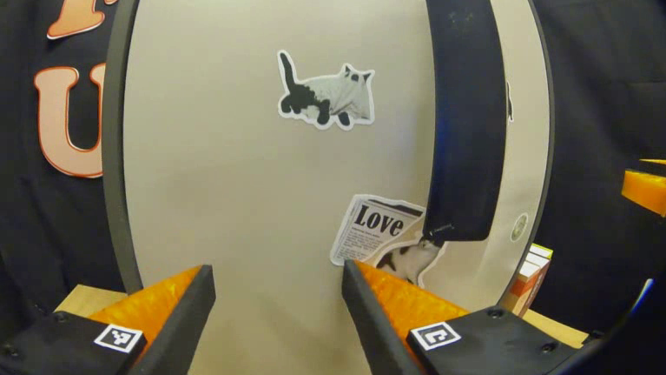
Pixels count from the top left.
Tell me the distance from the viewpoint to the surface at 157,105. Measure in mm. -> About 147 mm.
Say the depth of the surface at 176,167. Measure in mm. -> About 158 mm.
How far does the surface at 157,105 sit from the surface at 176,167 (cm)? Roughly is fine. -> About 5 cm.
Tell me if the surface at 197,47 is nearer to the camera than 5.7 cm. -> No.
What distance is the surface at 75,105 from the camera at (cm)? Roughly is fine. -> About 41 cm.
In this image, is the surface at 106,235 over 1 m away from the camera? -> No.
